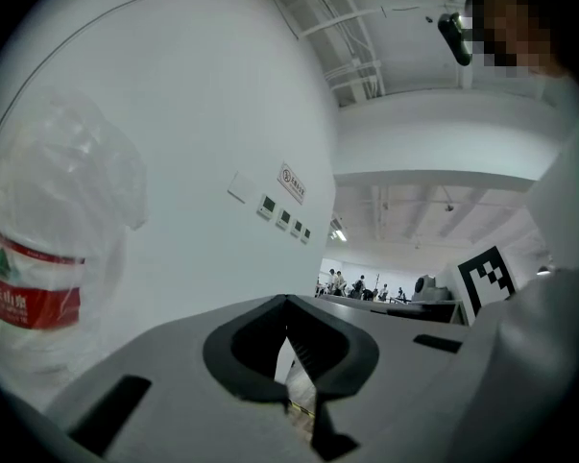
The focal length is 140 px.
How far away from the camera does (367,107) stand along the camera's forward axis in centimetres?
136.5

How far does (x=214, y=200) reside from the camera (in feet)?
1.413

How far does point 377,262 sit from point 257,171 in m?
5.133

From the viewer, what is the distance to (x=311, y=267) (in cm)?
105.8

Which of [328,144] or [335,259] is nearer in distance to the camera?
[328,144]

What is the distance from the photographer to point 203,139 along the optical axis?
0.363 metres

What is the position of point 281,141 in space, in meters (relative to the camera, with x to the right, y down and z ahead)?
(-0.036, -0.461, 0.668)

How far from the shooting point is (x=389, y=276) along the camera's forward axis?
13.675 ft

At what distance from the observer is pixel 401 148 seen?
1.026 meters

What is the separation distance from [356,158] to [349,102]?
3.574ft

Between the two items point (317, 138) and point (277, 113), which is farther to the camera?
point (317, 138)

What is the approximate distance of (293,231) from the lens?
2.680 ft

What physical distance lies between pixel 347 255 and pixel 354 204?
2.023 meters

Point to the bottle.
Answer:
[44,240]

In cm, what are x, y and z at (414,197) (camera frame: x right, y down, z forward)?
(282.2, -73.7, 266.9)

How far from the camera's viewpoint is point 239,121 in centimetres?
45.6

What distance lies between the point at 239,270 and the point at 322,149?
3.554 feet

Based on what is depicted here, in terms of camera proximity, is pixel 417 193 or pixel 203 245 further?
pixel 417 193
